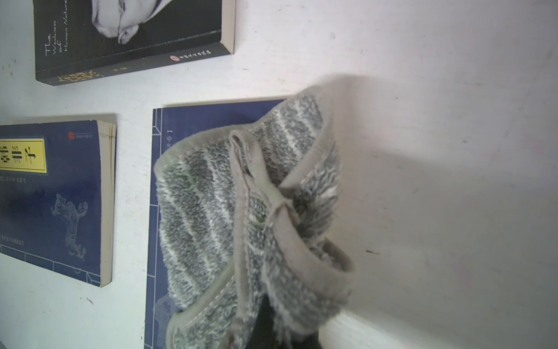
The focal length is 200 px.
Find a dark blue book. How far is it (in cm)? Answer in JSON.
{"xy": [57, 158], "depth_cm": 18.0}
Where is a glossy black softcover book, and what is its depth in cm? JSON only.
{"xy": [96, 38], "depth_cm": 16.1}
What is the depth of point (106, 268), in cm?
16.9
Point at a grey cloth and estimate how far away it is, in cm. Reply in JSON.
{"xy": [248, 181], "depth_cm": 8.8}
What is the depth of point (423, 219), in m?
0.099
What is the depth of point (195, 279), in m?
0.111
